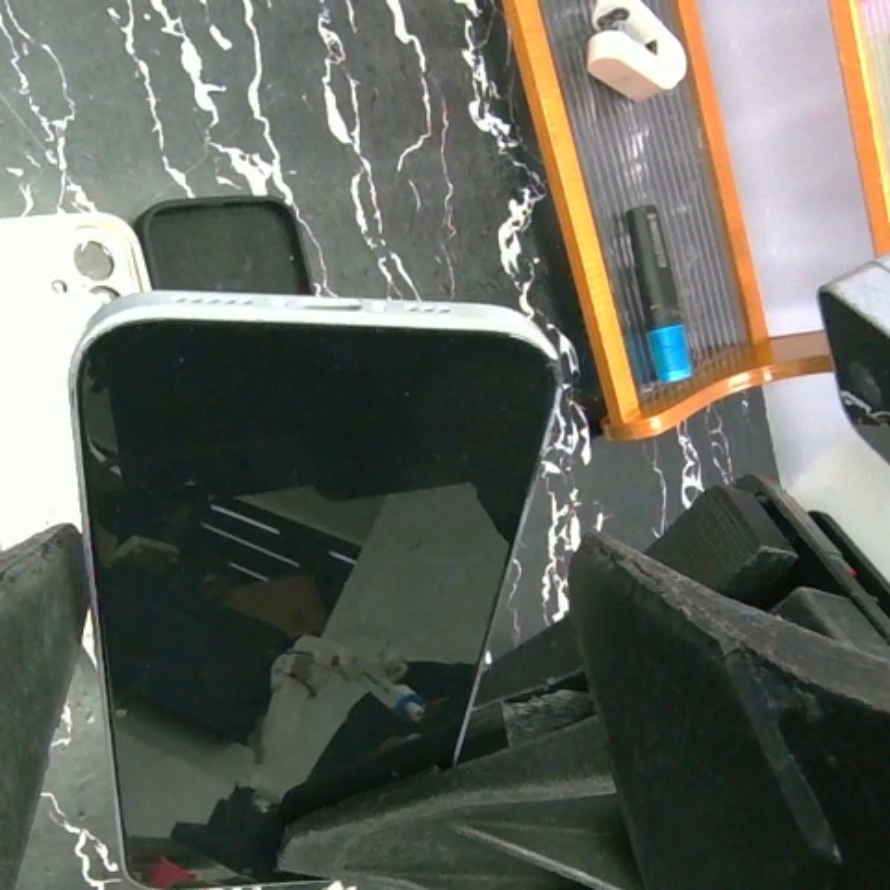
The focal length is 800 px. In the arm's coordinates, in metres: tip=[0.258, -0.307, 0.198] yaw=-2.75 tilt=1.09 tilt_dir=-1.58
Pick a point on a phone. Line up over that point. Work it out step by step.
Phone: pixel (310, 594)
Going straight down, the gripper lands at: (326, 548)
Gap right in the image ≈ -0.011 m
Gap up in the image ≈ -0.007 m
Image right, in the arm's axes = (cos(yaw), sin(yaw)) = (cos(-2.75), sin(-2.75)) = (-0.924, -0.382)
Image up, in the arm's axes = (-sin(yaw), cos(yaw)) = (0.382, -0.924)
Move = gap right × image right + gap up × image up = -0.011 × (-0.924, -0.382) + (-0.007) × (0.382, -0.924) = (0.007, 0.011) m
Goal = tip + move = (0.258, -0.307) + (0.007, 0.011) = (0.265, -0.296) m
Distance to move = √(0.007² + 0.011²) = 0.013 m
Lined up to begin with (within 0.02 m)? 0.013 < 0.02, so yes
